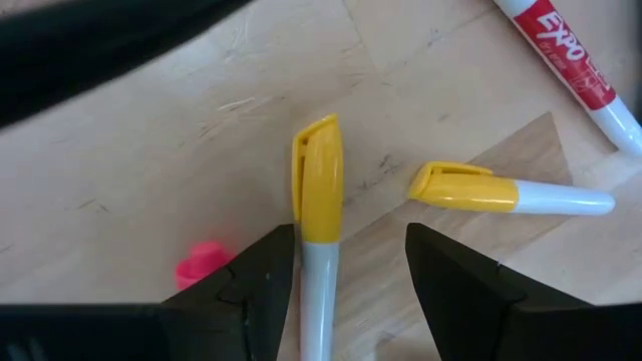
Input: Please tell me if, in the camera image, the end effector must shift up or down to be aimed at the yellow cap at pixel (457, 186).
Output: Up.
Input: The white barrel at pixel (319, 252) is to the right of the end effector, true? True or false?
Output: False.
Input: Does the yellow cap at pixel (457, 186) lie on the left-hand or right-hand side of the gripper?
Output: Right.
